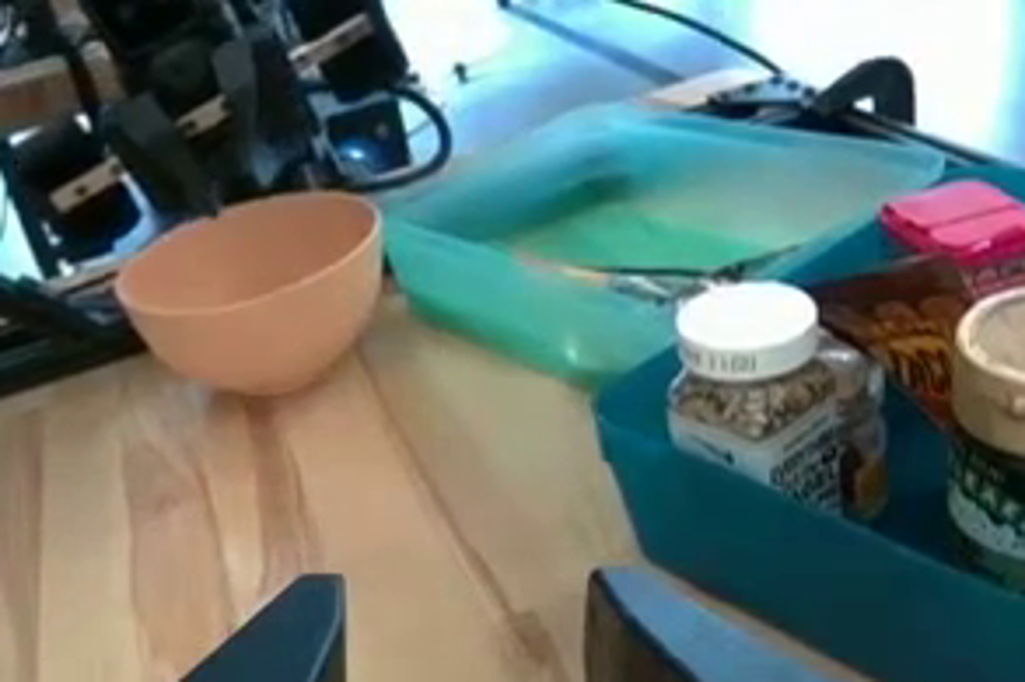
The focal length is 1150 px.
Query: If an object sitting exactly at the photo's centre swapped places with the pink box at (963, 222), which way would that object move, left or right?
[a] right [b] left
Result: [a]
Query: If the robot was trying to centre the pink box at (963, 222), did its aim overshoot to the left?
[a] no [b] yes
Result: [b]
